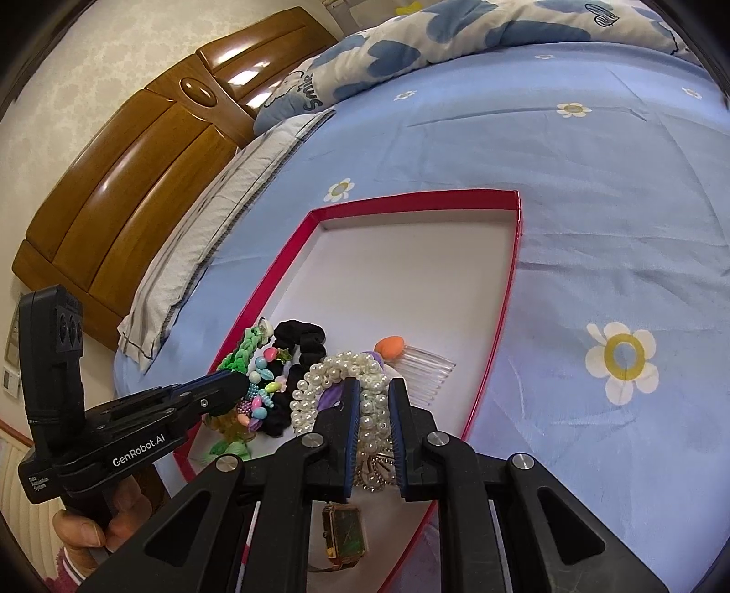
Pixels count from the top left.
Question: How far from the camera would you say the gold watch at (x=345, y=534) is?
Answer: 107mm

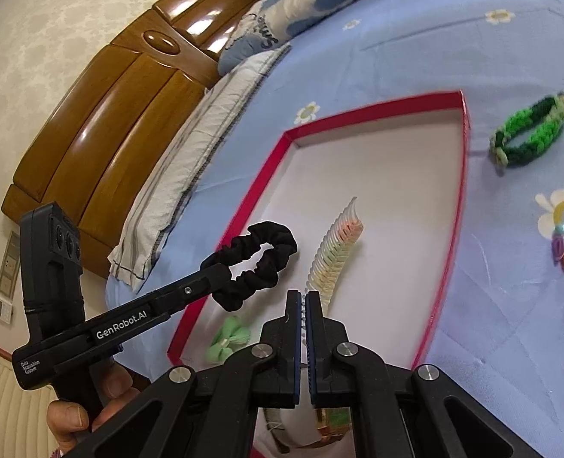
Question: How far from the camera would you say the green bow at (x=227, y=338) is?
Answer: 195mm

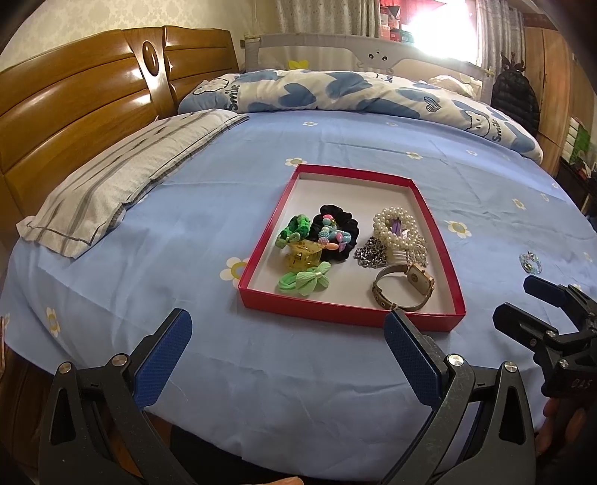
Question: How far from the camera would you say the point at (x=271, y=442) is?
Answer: 122mm

